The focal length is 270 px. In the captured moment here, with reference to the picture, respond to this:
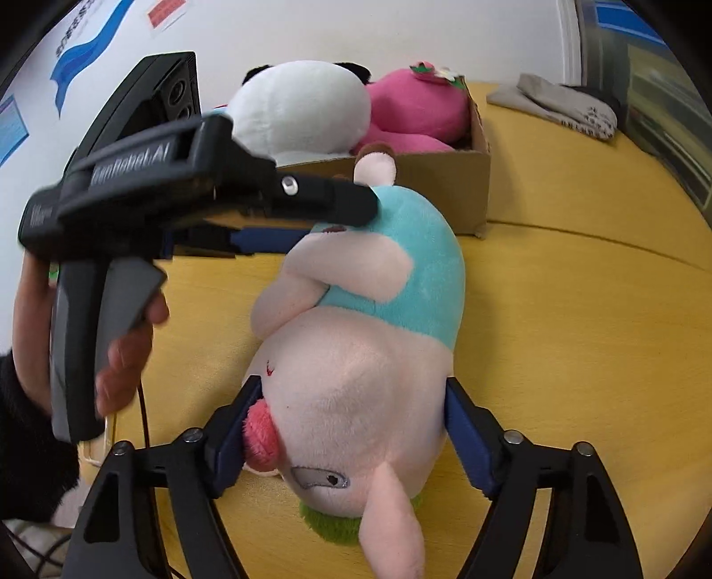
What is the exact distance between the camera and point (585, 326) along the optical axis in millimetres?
141

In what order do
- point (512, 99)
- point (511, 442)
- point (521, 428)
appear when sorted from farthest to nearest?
point (512, 99) > point (521, 428) > point (511, 442)

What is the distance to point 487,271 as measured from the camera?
7.40 inches

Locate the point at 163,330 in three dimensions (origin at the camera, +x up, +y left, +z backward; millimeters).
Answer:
(-26, 200, -241)

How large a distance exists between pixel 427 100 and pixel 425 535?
397mm

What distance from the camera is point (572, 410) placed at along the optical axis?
11.6 cm

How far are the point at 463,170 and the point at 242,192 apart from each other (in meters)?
0.15

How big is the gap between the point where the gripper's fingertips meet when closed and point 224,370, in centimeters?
12.1

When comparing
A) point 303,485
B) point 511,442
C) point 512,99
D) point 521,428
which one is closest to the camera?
point 511,442

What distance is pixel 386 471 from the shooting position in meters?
0.08

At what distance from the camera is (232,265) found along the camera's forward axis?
0.875 feet

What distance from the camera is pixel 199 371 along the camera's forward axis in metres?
0.20

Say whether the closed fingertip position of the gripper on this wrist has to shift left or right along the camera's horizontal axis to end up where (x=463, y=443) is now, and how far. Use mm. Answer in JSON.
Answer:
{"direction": "right", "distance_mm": 38}

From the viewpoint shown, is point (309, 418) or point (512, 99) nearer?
point (309, 418)

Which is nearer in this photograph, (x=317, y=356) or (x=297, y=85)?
(x=317, y=356)

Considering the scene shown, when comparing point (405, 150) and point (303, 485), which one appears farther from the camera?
point (405, 150)

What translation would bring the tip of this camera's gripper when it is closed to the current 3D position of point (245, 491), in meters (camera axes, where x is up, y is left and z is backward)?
(-0.083, 0.069, -0.008)

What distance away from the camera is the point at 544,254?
18.2 centimetres

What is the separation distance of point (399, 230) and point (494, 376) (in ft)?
0.35

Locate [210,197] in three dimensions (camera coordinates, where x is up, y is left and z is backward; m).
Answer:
(0.033, 0.043, -0.071)

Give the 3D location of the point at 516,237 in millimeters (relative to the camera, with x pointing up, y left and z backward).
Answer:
(59, -142, -199)

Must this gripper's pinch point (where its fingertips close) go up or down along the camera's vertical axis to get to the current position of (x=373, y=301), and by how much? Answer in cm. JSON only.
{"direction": "up", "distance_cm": 3.8}

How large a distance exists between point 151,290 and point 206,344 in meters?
0.14

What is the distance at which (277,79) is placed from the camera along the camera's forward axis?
0.584 feet

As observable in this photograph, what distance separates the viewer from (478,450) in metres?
0.07

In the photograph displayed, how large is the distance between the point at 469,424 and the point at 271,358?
0.07 metres

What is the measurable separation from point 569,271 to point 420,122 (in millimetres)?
236
